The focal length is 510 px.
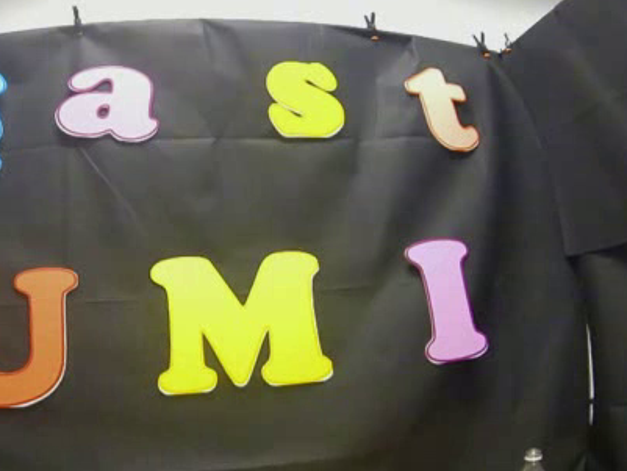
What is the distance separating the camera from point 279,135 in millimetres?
1121

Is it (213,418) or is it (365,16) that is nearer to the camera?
(213,418)

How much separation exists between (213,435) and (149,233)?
1.515 feet

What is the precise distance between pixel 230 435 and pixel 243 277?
1.139 ft

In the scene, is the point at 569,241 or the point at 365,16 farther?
the point at 365,16

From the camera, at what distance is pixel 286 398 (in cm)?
90.0

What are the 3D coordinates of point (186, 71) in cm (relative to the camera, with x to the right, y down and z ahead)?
(-27.3, -45.8, 112.9)

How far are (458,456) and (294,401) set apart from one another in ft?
1.261

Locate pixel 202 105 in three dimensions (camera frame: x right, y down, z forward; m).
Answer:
(-0.234, -0.343, 1.099)

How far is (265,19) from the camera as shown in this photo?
1.304 metres

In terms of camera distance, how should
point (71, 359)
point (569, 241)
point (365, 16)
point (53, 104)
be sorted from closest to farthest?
point (71, 359) < point (53, 104) < point (569, 241) < point (365, 16)

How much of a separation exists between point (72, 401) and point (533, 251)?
1109 millimetres

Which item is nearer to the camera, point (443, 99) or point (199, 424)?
point (199, 424)

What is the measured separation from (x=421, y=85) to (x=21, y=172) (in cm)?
104.5

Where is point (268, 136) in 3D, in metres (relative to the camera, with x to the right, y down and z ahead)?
(-0.091, -0.250, 1.104)

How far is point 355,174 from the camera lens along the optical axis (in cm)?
115.5

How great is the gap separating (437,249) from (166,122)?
672 millimetres

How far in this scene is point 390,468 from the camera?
884 mm

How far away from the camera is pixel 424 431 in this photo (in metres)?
0.932

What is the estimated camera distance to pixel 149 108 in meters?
1.054

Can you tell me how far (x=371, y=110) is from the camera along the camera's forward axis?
4.068 ft

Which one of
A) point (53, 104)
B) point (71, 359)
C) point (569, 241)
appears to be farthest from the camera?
point (569, 241)

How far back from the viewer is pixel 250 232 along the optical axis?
1.012 m
